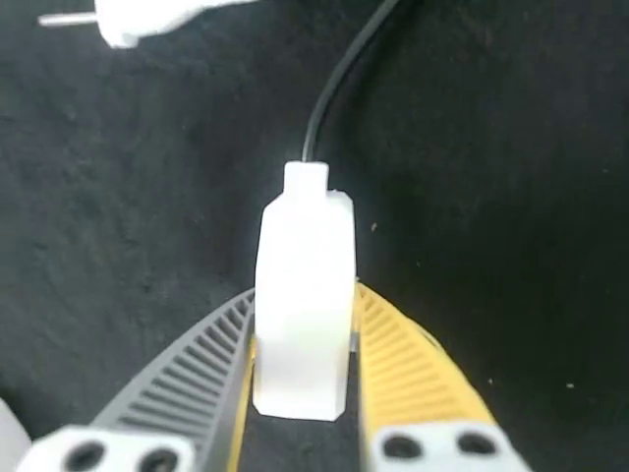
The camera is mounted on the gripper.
Quick one: depth of the black cloth at pixel x=511, y=176 (cm)? Number only. Answer: 11.0
Is distance camera to the white plug at pixel x=303, y=247 smaller than 4 cm? Answer: Nope
How far is the white plug at pixel x=303, y=247 to the spot at x=577, y=315 (cm)? Number only. Answer: 7.8
From this vantage point, how far off is the spot at x=496, y=335 (cm)? Number only. Answer: 12.2
How far is the spot at x=188, y=120 from me, looking through this camera (cm)? Number only. Answer: 11.1
